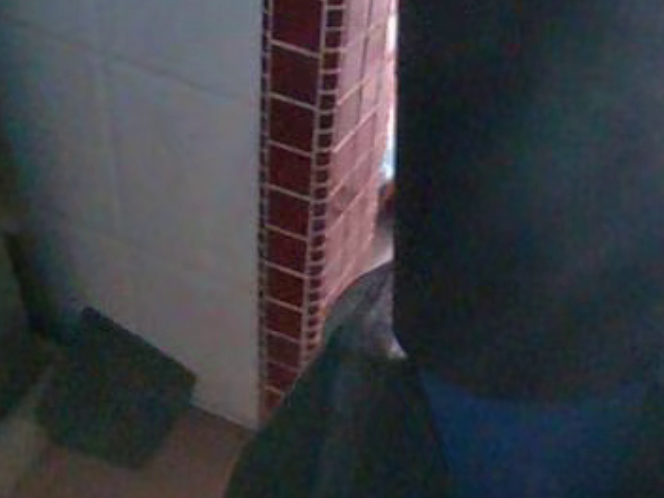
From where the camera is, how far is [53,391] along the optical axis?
97.1cm

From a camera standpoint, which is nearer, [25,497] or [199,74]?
[199,74]

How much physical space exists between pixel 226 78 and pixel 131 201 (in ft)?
0.734

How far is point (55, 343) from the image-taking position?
992 mm

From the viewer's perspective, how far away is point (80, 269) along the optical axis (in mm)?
954

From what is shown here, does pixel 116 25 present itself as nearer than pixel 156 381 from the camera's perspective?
Yes

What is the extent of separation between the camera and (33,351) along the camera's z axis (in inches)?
37.28

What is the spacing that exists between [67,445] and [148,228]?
0.311 m

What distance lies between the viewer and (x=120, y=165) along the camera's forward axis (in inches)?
32.09

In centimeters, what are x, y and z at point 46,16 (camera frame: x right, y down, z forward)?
(-25.9, -21.4, 73.5)

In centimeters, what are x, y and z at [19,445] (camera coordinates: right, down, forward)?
(-36.0, 23.0, 94.2)

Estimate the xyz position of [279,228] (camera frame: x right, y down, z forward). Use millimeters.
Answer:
(-49, -20, 753)

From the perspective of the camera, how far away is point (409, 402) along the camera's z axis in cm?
6.5

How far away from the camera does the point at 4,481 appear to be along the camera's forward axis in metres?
0.930

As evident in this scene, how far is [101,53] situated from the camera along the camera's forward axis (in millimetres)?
733

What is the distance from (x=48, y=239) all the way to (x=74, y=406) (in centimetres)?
20.7

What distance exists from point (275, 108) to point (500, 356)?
62.2 cm

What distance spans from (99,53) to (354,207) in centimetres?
28.2

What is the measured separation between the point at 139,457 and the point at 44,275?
0.246 metres

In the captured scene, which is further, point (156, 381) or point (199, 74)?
point (156, 381)

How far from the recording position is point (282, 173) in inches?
27.79
